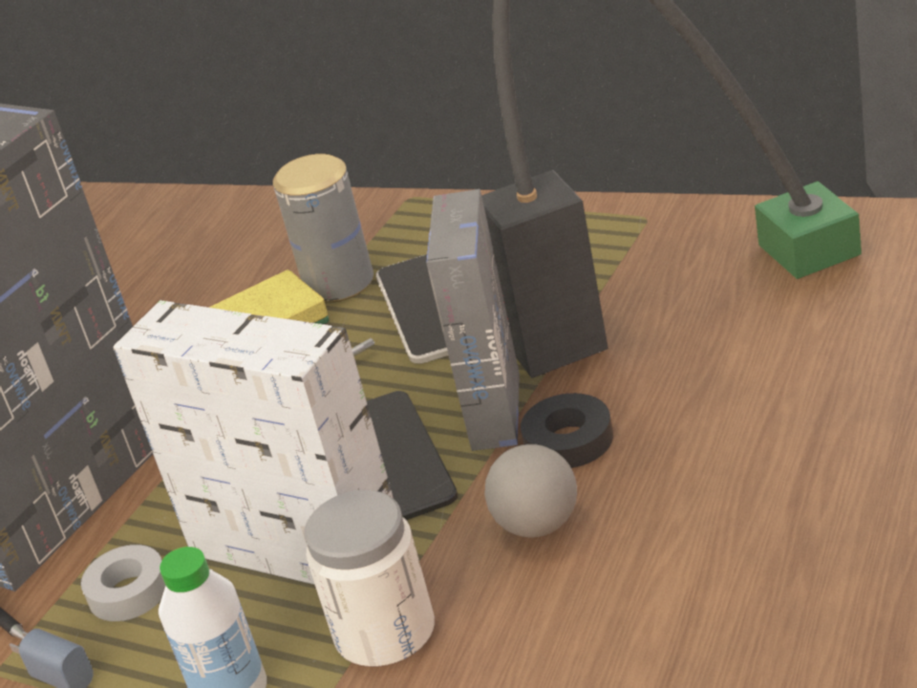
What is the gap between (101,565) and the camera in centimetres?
127.5

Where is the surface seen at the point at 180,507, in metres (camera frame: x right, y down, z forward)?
(-0.207, 0.122, 1.263)

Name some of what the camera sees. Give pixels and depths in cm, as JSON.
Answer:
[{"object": "plug", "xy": [54, 659], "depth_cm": 117.6}]

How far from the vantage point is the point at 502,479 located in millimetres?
1205

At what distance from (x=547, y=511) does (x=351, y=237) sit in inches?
16.35

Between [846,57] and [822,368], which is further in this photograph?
[846,57]

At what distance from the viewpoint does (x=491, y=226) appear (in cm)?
133.7

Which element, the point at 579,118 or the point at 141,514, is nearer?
the point at 141,514

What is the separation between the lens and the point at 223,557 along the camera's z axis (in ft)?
4.185

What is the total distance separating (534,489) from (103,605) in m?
0.329

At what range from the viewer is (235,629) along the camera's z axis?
3.680 ft

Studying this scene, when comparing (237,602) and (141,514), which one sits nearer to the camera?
(237,602)

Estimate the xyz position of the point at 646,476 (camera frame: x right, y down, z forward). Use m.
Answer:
(0.140, 0.099, 1.269)

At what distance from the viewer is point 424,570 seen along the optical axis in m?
1.231

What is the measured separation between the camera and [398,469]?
4.325ft

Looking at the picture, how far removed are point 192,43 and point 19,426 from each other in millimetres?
2884

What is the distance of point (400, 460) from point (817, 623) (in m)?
0.364

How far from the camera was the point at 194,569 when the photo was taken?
1097 millimetres
